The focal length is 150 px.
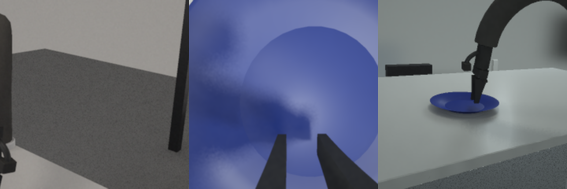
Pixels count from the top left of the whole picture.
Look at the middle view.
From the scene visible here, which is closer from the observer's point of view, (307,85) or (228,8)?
(228,8)

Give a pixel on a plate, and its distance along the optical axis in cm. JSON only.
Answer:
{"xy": [290, 89], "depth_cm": 13.1}

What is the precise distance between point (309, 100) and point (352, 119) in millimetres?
45

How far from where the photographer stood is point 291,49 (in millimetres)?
129

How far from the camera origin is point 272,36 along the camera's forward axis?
126 mm

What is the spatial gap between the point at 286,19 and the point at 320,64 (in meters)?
0.047

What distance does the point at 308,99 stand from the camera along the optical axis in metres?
0.133

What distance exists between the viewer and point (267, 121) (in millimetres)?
130

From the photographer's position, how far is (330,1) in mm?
124

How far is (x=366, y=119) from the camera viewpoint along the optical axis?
0.461ft

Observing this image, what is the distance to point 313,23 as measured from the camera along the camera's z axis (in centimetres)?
12.9

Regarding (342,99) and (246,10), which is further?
(342,99)

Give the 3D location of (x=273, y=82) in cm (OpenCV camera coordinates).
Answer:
(-0.9, -1.0, 12.9)

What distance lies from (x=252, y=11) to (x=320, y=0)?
0.056m

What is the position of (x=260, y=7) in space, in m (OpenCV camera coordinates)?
(-0.018, -0.066, 0.116)

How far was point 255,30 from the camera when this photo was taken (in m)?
0.120

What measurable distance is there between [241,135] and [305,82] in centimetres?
6.9
